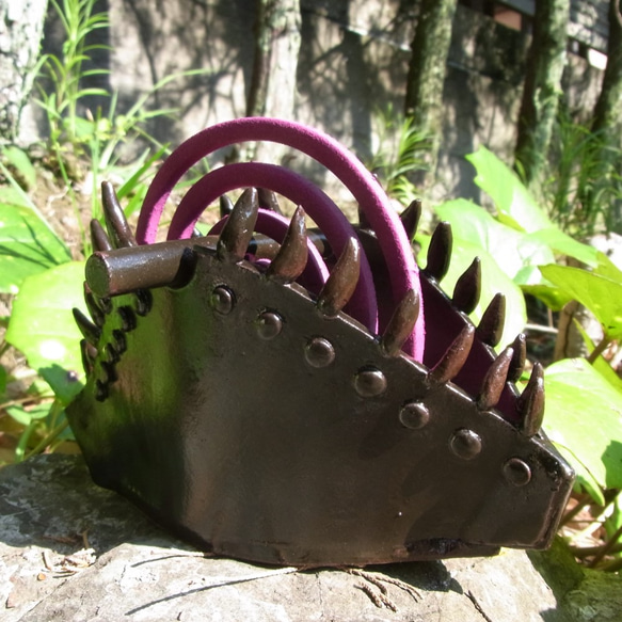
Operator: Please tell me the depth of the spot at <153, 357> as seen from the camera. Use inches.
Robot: It's 20 inches away.
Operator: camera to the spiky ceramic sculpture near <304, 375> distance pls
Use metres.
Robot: 0.47 metres from the camera.
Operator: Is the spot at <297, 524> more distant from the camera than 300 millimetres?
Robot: Yes
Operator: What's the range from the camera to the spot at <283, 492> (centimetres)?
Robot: Close to 49 centimetres.
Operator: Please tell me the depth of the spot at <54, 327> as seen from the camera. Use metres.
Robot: Roughly 0.64 metres.
